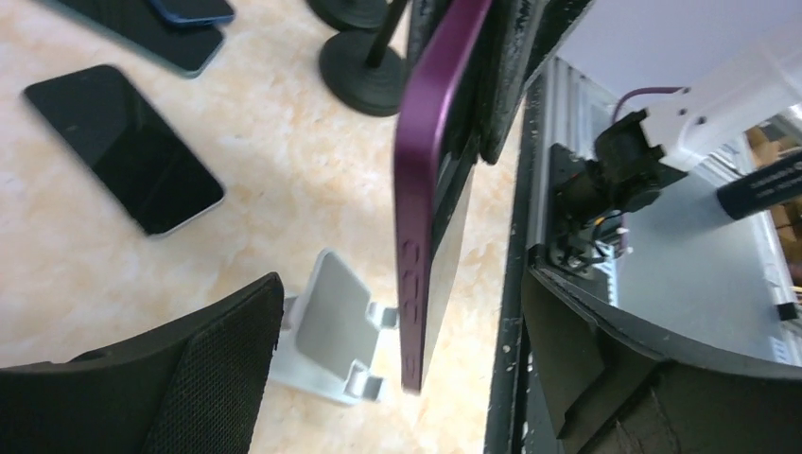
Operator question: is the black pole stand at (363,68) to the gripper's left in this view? yes
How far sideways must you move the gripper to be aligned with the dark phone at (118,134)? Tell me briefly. About 22.4 cm left, I think.
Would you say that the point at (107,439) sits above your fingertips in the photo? No.
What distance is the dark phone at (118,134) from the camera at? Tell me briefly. About 31.3 cm from the camera.
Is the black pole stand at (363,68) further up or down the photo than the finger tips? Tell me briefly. The black pole stand at (363,68) is further up in the photo.
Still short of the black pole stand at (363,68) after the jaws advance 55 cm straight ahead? no
